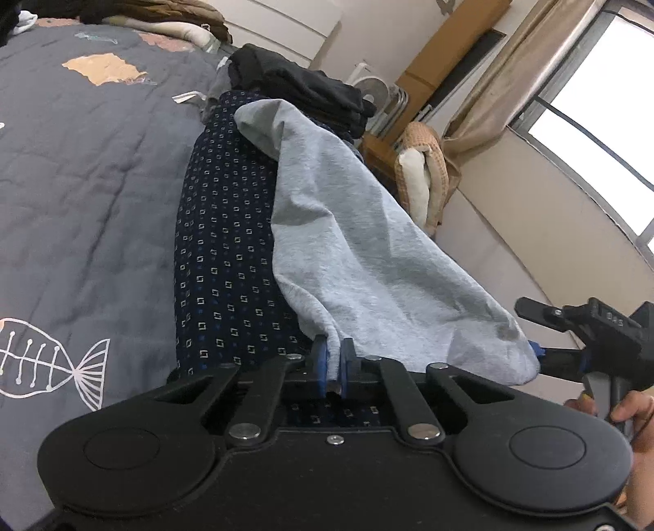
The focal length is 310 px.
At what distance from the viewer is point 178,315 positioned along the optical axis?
170 mm

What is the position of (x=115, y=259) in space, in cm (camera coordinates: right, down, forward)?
(-15.4, -1.1, 17.8)

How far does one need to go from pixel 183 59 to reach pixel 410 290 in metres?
0.881

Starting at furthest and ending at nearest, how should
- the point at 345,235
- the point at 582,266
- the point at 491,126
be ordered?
the point at 491,126 → the point at 582,266 → the point at 345,235

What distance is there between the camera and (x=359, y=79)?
1252 mm

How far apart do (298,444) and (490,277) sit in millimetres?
1213

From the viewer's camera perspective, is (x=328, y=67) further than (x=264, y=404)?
Yes

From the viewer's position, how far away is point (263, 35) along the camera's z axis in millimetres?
1097

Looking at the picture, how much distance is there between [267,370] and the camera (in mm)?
96

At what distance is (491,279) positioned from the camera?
110.0 cm

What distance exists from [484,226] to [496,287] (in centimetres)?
26.0

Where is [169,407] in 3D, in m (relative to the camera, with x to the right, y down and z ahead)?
(-0.043, 0.034, 0.067)

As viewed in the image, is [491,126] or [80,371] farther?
[491,126]

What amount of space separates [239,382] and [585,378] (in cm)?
26.4

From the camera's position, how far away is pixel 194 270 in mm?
182

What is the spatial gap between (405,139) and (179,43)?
0.885m

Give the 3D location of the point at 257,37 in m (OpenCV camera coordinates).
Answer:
(-0.359, -1.102, 1.095)

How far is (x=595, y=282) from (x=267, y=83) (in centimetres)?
113.0

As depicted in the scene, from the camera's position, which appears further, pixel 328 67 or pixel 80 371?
pixel 328 67

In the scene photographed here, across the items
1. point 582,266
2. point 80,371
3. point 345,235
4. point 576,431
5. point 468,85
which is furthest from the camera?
point 468,85

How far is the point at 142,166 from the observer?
256 mm

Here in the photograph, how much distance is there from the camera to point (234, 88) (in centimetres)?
43.2

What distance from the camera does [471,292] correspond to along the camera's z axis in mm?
210
